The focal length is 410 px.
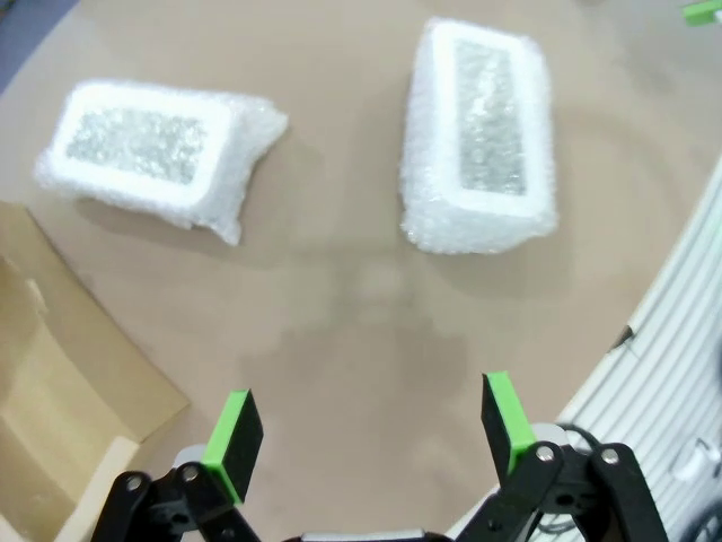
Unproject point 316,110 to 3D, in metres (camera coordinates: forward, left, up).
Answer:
(0.283, 0.035, 0.122)

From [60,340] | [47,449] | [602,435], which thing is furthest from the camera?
[602,435]

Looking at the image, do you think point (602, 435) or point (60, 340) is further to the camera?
point (602, 435)

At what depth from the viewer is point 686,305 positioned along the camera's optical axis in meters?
0.428

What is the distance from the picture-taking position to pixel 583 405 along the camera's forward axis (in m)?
0.424

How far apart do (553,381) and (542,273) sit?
84 millimetres

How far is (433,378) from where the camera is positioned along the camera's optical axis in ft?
0.935

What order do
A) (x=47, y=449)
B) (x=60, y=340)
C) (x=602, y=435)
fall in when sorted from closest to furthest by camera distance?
1. (x=60, y=340)
2. (x=47, y=449)
3. (x=602, y=435)

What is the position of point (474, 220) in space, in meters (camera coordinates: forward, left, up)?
(0.217, -0.060, 0.031)

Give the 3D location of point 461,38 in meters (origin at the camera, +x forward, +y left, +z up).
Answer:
(0.231, -0.063, 0.155)

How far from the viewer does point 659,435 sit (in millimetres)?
426

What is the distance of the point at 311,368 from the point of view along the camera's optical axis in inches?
11.13

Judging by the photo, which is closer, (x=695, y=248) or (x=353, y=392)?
(x=353, y=392)

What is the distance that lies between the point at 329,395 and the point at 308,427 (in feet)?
0.096

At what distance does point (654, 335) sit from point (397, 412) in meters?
0.373

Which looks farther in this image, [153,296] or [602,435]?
[602,435]

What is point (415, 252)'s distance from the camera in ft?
0.934

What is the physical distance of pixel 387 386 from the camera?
28.4 cm

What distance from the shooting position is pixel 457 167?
21.3cm

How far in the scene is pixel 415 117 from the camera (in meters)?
0.245

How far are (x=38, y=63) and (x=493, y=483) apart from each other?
0.573 meters

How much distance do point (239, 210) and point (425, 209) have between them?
0.453 feet

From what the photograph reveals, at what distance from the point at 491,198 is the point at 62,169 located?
278 mm
